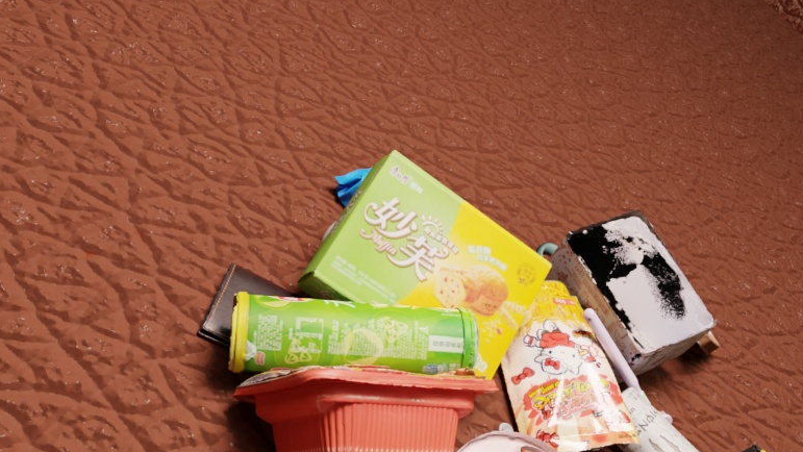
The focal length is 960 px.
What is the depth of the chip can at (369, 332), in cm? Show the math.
Edge pixels: (230, 331), (477, 334)
Physical span across the view ≈ 22.1 cm
Span in the image = √((477 - 230)² + (334 - 331)²) = 247 px
Distance from the camera = focal length · physical span / span in the image = 960 · 22.1 / 247 = 85.9 cm
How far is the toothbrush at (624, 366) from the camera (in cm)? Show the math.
Edge pixels: (586, 308), (668, 422)
Physical span across the view ≈ 15.5 cm
Span in the image = √((668 - 586)² + (422 - 308)²) = 140 px
Distance from the camera = focal length · physical span / span in the image = 960 · 15.5 / 140 = 106.3 cm
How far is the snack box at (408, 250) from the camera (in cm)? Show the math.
Edge pixels: (341, 213), (525, 320)
Physical span across the view ≈ 21.4 cm
Span in the image = √((525 - 341)² + (320 - 213)²) = 213 px
Distance from the camera = focal length · physical span / span in the image = 960 · 21.4 / 213 = 96.5 cm
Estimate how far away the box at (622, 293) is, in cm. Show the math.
Edge pixels: (581, 227), (672, 358)
Physical span across the view ≈ 19.8 cm
Span in the image = √((672 - 581)² + (358 - 227)²) = 160 px
Distance from the camera = focal length · physical span / span in the image = 960 · 19.8 / 160 = 118.8 cm
